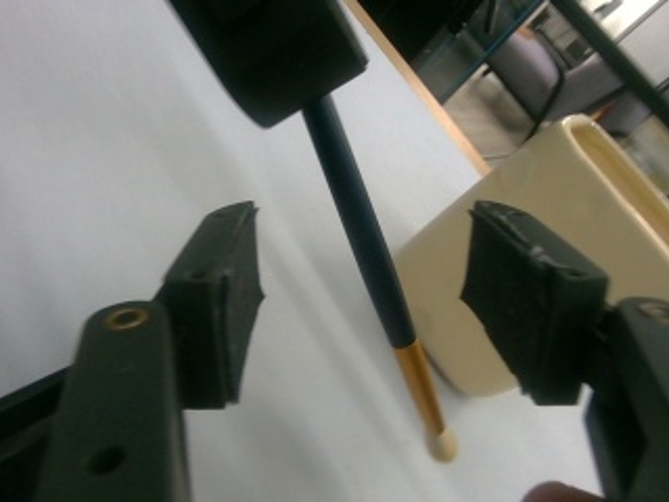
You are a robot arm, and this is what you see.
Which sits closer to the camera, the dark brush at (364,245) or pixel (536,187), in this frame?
dark brush at (364,245)
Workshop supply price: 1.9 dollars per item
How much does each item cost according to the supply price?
1.9 dollars
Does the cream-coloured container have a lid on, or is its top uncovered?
Its top is uncovered.
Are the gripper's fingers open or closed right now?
The gripper is open.
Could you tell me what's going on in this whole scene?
Two black gripper fingers reach over a pale tabletop, with a dark-handled tool ending in an orange-brown section and a cream tip between them. A smooth cream-coloured container is on the right. Past the table's edge, a chair and part of a room can be seen.
